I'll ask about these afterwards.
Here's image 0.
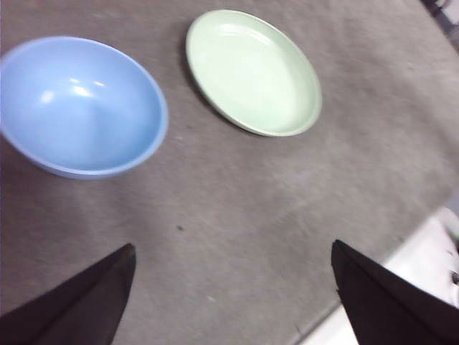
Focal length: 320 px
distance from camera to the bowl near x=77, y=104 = 12.7 in
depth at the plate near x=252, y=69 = 18.3 in
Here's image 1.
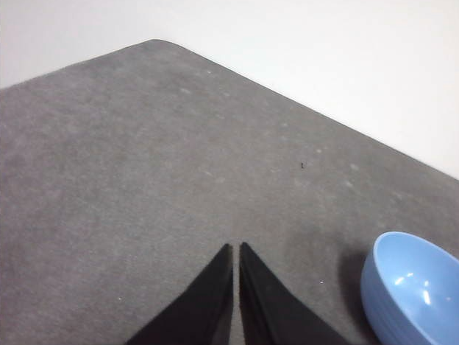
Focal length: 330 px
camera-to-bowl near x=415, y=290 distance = 12.8 in
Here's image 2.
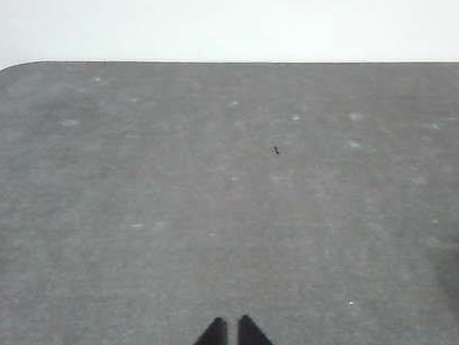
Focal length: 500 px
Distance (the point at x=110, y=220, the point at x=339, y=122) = 10.7 in
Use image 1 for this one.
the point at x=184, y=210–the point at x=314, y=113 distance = 18.2 in
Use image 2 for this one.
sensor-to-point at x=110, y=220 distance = 14.6 in
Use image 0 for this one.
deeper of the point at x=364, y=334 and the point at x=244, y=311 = the point at x=244, y=311
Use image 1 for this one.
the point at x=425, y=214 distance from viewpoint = 19.7 in
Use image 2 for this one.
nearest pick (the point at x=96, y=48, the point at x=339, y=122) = the point at x=339, y=122
